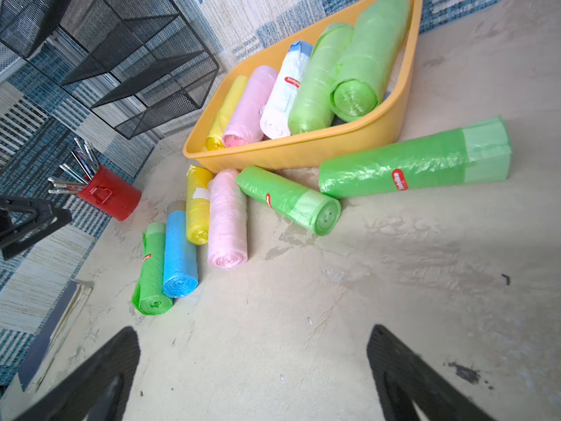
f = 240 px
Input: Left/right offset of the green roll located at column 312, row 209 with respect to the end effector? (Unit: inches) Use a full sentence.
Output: The lateral offset of the green roll located at column 312, row 209 from the gripper fingertips is 2.4 inches to the right.
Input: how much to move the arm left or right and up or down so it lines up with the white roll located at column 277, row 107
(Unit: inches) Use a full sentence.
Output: Lining the jaws up with the white roll located at column 277, row 107 requires a translation of 1.2 inches to the right and 2.4 inches up.
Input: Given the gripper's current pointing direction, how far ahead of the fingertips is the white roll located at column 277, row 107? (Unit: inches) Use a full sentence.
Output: Measured along the approach axis, the fingertips are short of the white roll located at column 277, row 107 by 10.1 inches.
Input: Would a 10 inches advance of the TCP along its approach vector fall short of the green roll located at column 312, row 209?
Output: No
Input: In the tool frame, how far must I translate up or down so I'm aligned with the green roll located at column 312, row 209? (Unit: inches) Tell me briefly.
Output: You'd move 0.9 inches down.
